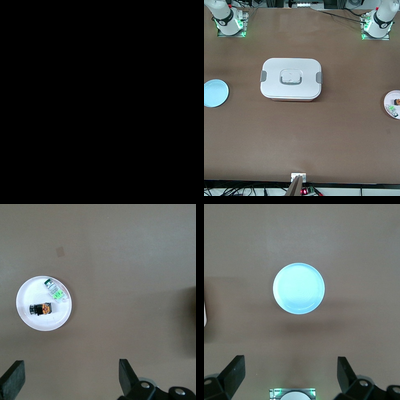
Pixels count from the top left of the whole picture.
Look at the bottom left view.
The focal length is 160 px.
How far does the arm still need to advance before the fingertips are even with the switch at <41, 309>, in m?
0.36 meters
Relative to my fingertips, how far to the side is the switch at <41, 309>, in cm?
13 centimeters left
